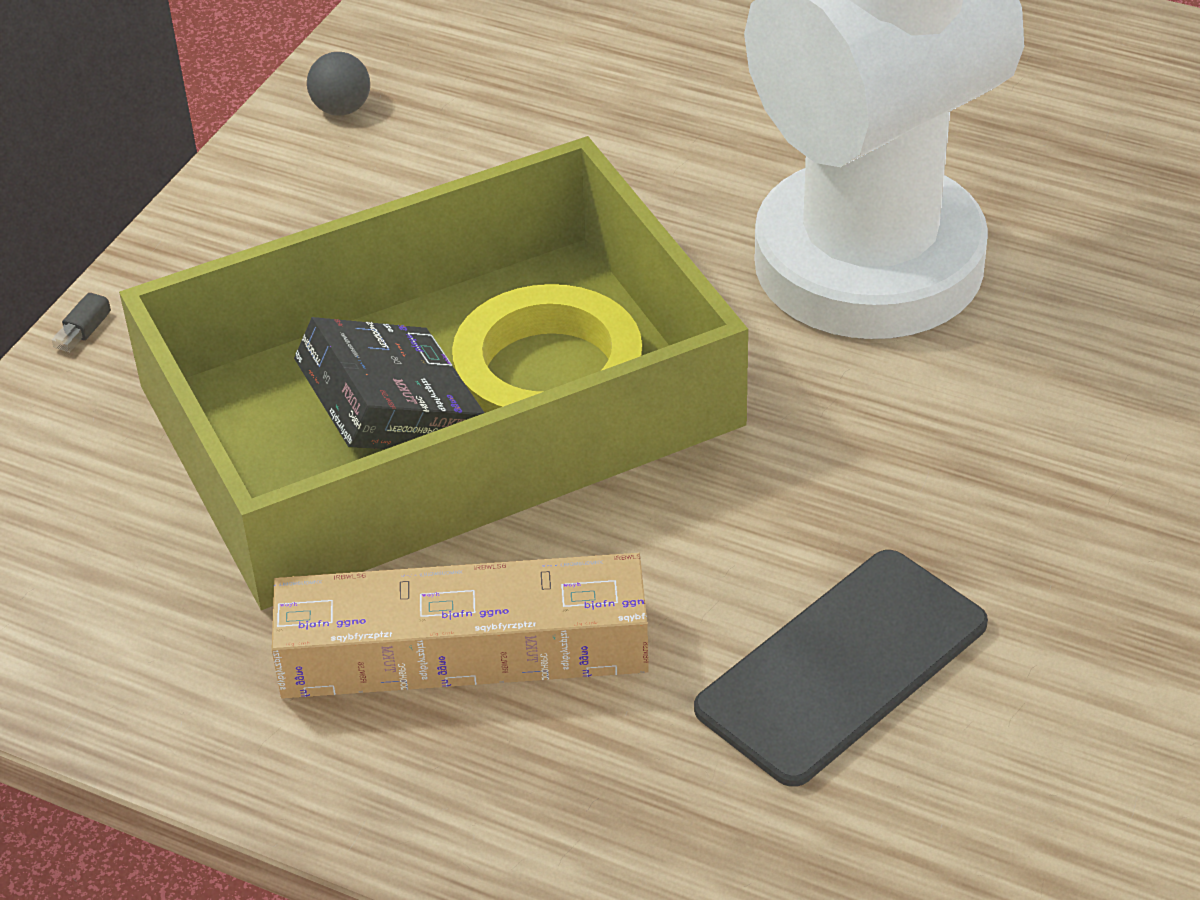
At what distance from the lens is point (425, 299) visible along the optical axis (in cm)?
144.7

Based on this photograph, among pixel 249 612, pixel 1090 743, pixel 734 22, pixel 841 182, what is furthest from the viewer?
pixel 734 22

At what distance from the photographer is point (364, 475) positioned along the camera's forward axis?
1246 mm

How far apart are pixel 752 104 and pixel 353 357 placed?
0.394m

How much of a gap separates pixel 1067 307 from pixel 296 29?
1.685 metres

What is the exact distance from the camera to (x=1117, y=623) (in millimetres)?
1251

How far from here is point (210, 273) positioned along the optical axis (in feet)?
4.467

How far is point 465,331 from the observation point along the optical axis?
4.558 ft

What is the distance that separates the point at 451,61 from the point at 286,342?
300 millimetres

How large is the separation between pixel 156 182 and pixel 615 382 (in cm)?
101.5

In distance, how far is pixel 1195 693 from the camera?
3.988ft

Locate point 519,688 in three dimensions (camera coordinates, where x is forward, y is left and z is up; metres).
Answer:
(1.232, 0.042, -0.124)

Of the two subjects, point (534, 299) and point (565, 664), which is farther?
point (534, 299)

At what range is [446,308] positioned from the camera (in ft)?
4.726

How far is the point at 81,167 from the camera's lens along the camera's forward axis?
6.789 feet

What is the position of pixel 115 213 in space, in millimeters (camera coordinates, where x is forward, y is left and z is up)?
(2141, 439, 214)

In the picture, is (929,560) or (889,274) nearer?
(929,560)
